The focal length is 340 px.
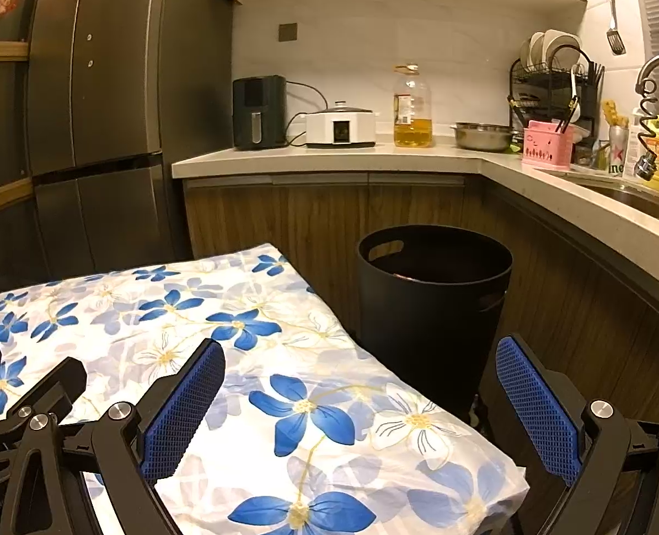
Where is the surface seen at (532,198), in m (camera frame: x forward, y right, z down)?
(0.569, 0.401, -0.135)

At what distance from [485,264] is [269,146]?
995mm

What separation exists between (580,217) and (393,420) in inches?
16.03

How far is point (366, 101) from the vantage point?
4.445 feet

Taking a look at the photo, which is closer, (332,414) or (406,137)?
(332,414)

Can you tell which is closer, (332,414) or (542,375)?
(542,375)

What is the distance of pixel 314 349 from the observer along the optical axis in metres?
0.39

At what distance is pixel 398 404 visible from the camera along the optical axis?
304 millimetres

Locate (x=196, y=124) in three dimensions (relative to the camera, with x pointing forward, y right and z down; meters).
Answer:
(1.113, -0.512, -0.527)

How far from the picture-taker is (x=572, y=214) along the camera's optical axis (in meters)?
0.43

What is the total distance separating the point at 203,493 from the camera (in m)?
0.21

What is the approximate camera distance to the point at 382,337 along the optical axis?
17.26 inches

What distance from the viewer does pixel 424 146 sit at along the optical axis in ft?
3.97

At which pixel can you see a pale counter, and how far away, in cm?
(338, 158), 93.6 cm

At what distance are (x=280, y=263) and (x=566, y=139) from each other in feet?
2.75

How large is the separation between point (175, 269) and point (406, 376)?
1.539 ft

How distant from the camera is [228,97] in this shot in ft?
4.46
